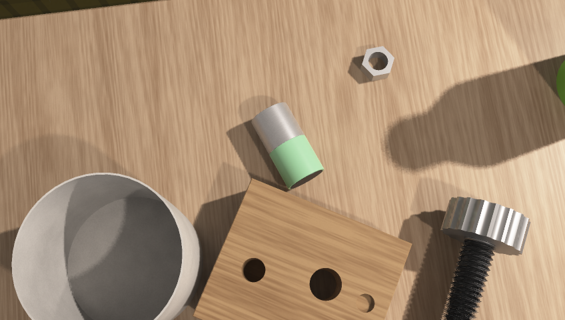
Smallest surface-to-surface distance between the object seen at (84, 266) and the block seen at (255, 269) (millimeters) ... 7 mm
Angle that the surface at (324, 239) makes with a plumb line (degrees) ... 90°
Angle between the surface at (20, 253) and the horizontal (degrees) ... 90°
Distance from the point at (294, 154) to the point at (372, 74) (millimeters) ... 79 mm
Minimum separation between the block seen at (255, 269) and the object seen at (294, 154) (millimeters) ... 6 mm
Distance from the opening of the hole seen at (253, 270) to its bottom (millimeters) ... 24 mm
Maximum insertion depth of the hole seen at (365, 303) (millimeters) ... 3 mm
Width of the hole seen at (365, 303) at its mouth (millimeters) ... 11 mm
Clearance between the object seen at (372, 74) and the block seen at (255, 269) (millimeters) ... 97 mm
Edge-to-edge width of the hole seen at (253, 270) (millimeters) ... 14 mm
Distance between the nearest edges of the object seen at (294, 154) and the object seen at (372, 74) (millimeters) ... 58 mm
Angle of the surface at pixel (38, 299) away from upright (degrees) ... 0°
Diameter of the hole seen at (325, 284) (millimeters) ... 19 mm
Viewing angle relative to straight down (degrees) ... 12°
